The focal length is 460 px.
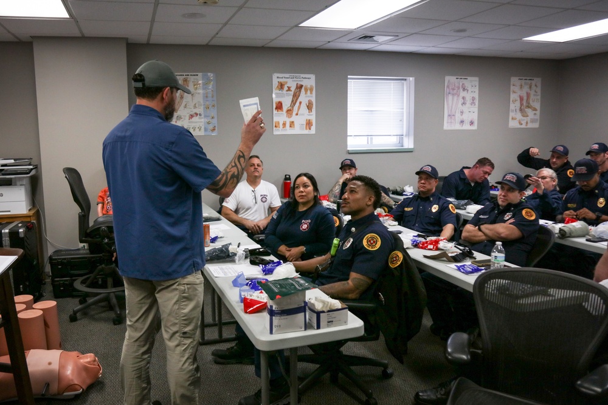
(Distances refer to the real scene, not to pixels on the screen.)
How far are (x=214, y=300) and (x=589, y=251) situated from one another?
300cm

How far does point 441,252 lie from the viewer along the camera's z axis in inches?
114

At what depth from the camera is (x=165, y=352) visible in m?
3.04

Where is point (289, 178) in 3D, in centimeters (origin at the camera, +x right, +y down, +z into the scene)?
(-18, -30, 569)

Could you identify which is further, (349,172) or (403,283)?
(349,172)

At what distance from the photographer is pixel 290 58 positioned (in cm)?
558

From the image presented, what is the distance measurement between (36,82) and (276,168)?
2.69 meters

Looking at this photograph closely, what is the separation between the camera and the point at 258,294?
197cm

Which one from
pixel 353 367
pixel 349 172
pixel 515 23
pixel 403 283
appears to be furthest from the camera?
pixel 349 172

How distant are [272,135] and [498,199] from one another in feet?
9.92

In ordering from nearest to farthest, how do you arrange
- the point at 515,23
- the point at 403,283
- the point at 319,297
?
1. the point at 319,297
2. the point at 403,283
3. the point at 515,23

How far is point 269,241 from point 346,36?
2.70 meters

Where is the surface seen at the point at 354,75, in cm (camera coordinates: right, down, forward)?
(64, -163, 591)

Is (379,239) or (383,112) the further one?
(383,112)

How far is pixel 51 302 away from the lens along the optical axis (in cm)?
298

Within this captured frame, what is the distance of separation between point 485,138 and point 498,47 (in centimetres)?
141

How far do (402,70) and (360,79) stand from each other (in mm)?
585

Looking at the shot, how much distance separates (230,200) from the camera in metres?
4.47

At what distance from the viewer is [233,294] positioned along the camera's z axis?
81.0 inches

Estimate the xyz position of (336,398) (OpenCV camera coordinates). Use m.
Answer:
(0.18, 1.06, 2.48)

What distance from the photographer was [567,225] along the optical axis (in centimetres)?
351

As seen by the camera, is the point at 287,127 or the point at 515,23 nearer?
the point at 515,23

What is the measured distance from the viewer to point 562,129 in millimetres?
6992
